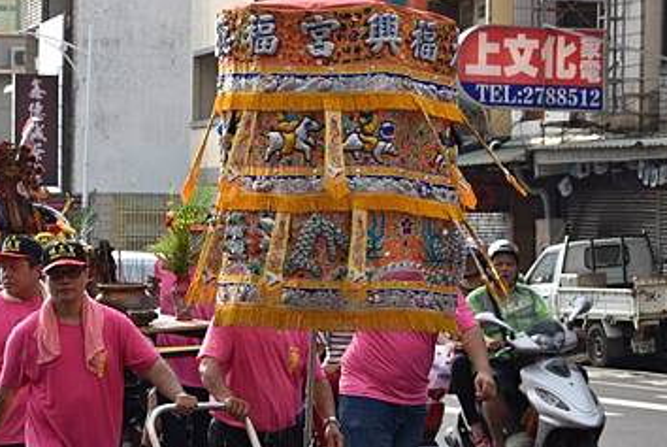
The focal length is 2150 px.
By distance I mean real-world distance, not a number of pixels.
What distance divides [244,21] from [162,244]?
23.0 ft

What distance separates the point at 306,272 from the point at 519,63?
24.9 metres

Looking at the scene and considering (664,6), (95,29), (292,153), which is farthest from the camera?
(95,29)

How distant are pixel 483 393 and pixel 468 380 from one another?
12.0 feet

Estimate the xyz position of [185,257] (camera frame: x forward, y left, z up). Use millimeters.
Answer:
(14936, 1029, -236)

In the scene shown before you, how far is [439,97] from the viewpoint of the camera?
8.38 meters

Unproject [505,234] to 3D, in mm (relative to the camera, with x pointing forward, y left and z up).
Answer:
(40659, -3250, -215)

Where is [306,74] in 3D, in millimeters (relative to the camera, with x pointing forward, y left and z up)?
(8128, 103, 562)

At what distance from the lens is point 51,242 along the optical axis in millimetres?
9833

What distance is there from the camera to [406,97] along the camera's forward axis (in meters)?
8.15

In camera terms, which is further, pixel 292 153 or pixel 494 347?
pixel 494 347

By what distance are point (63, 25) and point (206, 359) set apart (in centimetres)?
6056

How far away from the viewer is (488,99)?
32.7m

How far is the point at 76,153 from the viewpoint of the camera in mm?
68554

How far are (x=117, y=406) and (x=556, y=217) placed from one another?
29.7m

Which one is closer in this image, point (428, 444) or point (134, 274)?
point (428, 444)

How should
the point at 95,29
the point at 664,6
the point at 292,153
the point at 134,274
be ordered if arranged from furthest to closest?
the point at 95,29 > the point at 664,6 > the point at 134,274 > the point at 292,153

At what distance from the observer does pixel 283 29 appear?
320 inches

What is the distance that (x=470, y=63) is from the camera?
32.8 metres

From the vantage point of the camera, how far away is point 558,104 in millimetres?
33120

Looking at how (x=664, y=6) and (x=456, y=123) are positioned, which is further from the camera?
(x=664, y=6)

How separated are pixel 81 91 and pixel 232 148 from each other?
60.5 m

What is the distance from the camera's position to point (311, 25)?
8118 millimetres
